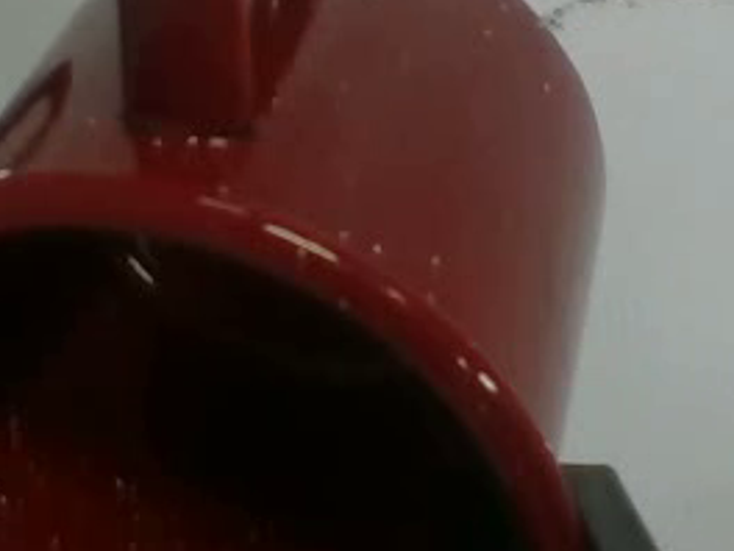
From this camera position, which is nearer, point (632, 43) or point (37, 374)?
point (37, 374)

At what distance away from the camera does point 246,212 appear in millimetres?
140

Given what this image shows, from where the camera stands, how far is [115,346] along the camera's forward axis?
0.22 metres

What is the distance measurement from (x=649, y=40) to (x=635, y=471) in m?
0.08

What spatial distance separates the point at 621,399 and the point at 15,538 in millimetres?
153

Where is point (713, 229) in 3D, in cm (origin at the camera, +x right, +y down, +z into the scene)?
(6.4, -0.9, 31.8)

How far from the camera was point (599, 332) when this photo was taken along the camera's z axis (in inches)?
12.65

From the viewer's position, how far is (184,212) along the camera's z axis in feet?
0.46

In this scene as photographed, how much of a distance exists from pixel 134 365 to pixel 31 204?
0.08 meters

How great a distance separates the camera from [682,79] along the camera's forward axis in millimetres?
313

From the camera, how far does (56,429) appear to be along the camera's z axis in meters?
0.21

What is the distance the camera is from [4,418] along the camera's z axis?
0.21 meters

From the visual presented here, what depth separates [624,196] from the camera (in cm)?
31.7

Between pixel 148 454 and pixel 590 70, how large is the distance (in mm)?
132

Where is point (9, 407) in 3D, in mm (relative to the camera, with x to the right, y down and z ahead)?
(-45, 17, 209)
